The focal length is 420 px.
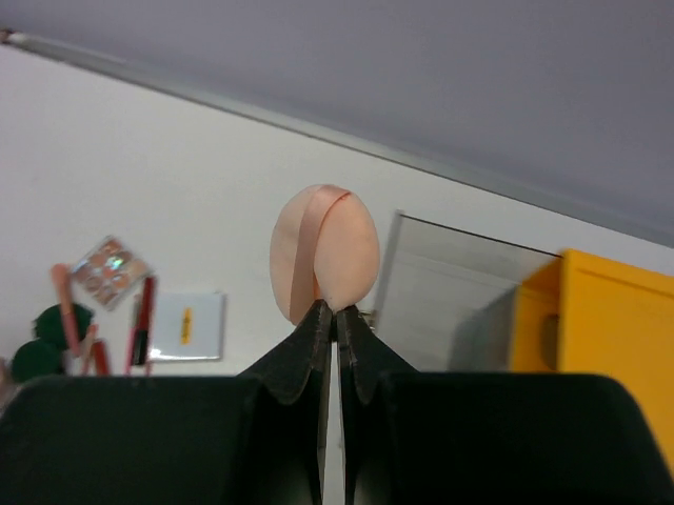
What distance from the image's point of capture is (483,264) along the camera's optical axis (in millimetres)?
331

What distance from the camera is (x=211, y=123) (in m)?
0.586

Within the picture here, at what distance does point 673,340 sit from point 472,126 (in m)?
0.346

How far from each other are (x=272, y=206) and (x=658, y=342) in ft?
1.365

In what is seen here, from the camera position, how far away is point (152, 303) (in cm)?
47.3

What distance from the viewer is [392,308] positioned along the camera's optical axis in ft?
1.631

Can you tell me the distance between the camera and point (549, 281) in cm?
32.0

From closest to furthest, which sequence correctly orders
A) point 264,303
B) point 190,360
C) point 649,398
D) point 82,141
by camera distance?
point 649,398, point 190,360, point 264,303, point 82,141

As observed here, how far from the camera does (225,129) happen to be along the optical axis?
58.4 centimetres

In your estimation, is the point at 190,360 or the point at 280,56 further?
the point at 280,56

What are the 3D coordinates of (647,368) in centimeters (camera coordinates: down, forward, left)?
(7.3, 25.2, -19.3)

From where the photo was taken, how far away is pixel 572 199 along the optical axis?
1.915 ft

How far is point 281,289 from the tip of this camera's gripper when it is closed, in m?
0.021

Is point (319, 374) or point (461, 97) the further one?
point (461, 97)

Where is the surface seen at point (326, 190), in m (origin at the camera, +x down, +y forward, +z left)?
(-0.021, 0.149, 0.002)

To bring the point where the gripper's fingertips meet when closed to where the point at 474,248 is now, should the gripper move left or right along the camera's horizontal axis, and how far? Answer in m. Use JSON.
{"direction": "right", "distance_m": 0.106}

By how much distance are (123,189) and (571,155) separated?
0.574m

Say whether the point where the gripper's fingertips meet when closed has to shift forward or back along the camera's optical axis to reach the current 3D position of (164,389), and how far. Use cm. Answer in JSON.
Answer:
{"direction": "back", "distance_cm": 11.6}

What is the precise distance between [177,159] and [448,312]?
40.6cm

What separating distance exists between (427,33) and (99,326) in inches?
18.89

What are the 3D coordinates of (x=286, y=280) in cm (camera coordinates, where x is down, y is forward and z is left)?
(1.1, 15.1, 1.7)

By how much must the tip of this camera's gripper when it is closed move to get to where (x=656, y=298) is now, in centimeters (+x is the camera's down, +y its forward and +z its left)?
(1.1, 12.2, -21.4)

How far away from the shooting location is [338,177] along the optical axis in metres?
0.567

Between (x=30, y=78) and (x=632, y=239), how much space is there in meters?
0.884

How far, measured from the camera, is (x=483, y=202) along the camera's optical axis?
22.46 inches

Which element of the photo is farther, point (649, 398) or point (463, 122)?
point (463, 122)

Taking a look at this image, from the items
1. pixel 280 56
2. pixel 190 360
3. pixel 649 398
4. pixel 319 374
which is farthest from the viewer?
pixel 280 56
